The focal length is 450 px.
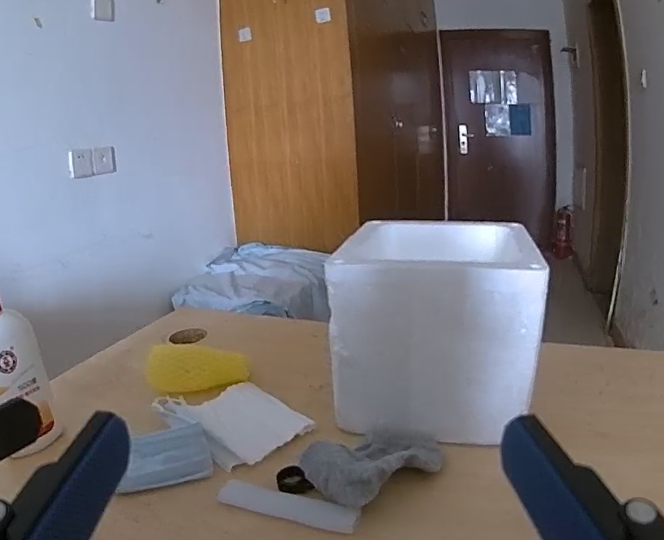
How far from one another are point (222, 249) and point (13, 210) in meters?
0.999

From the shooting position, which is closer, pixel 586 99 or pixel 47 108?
pixel 47 108

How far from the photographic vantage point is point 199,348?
47.5cm

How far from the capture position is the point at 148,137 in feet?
4.675

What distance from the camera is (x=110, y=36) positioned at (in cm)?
119.7

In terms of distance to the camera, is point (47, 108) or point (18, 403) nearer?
point (18, 403)

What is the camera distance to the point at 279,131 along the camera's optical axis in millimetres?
1767

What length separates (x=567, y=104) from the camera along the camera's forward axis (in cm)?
332.0

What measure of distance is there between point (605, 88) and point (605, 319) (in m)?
1.447

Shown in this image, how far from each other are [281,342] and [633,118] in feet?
6.810

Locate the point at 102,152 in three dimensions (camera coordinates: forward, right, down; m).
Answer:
(1.249, -0.721, -0.380)

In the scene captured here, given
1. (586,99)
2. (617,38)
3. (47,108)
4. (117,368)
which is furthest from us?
(586,99)

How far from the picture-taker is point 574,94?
312.1cm

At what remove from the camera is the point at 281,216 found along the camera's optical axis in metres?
1.873

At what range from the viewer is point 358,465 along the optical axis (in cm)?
28.9

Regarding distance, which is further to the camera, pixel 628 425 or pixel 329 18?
pixel 329 18

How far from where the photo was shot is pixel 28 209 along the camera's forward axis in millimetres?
1015

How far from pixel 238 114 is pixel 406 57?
1.198 meters

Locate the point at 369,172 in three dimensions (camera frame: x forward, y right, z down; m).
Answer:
(1.849, 0.160, -0.409)

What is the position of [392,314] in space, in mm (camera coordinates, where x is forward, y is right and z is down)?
(332, 45, 33)

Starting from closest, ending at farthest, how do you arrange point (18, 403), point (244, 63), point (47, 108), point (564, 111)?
point (18, 403) < point (47, 108) < point (244, 63) < point (564, 111)

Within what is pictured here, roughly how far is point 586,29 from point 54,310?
339.4 cm

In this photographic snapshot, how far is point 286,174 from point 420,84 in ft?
5.030
